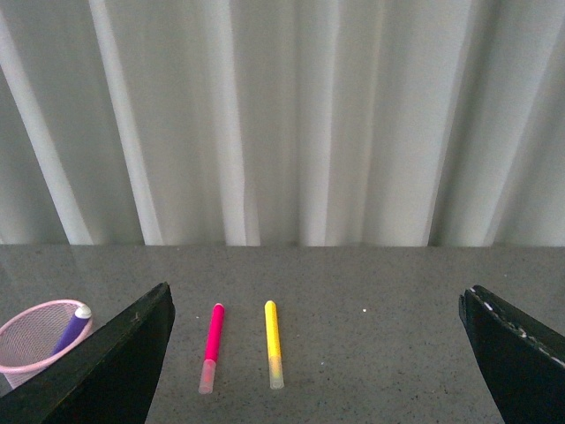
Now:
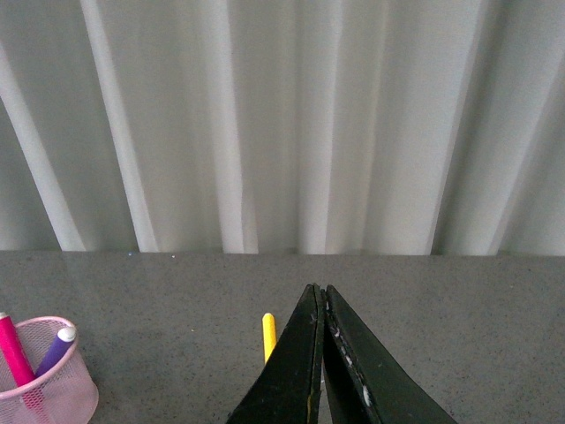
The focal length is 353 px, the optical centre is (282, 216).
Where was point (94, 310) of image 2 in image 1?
[103, 299]
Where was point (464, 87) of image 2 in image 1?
[458, 83]
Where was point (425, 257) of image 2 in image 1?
[423, 248]
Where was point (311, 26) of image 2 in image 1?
[309, 24]
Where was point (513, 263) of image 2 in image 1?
[507, 254]
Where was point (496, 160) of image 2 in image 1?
[490, 153]
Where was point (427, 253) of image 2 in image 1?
[424, 244]
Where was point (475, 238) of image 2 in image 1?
[471, 229]
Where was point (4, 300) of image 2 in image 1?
[16, 291]
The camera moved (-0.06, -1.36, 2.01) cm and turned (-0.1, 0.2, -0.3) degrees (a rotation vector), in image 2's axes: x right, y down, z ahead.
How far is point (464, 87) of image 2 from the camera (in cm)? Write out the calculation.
Match in image 1: (458, 83)
Lens distortion: small
With the camera's turn undone = (458, 83) rotated by (0.1, -0.2, 0.3) degrees = (457, 83)
Disparity in x = 457 - 464 = -7 px, too small to triangulate
Depth ≈ 49.1 cm
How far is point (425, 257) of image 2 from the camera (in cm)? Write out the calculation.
Match in image 1: (423, 248)
Lens distortion: small
With the camera's turn undone = (423, 248) rotated by (0.1, -0.2, 0.3) degrees = (421, 248)
Disparity in y = 248 - 257 = -9 px, too small to triangulate
Depth ≈ 63.3 cm
